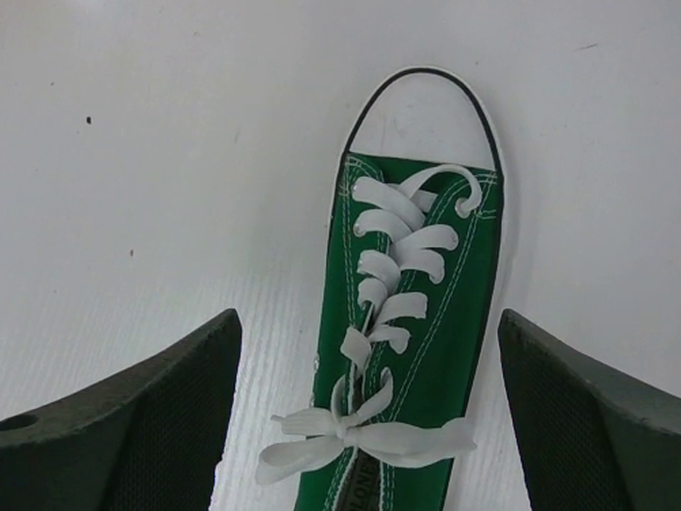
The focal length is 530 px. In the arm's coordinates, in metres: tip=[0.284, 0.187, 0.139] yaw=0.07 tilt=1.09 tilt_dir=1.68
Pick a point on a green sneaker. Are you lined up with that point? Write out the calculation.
Green sneaker: at (413, 239)
Going straight down, the gripper lands at: (381, 335)
Gap right in the image ~ 0.013 m
Gap up in the image ~ 0.041 m
Image right, in the arm's axes = (cos(yaw), sin(yaw)) = (cos(0.07), sin(0.07)) = (0.998, 0.070)
Image up, in the arm's axes = (-sin(yaw), cos(yaw)) = (-0.070, 0.998)
Move = gap right * image right + gap up * image up = 0.013 * (0.998, 0.070) + 0.041 * (-0.070, 0.998) = (0.010, 0.042) m
Target = tip + move = (0.284, 0.187) + (0.010, 0.042) = (0.294, 0.229) m
Length of the move = sqrt(0.010**2 + 0.042**2) = 0.043 m
Lined up (within 0.02 m)? 0.043 >= 0.02, so no
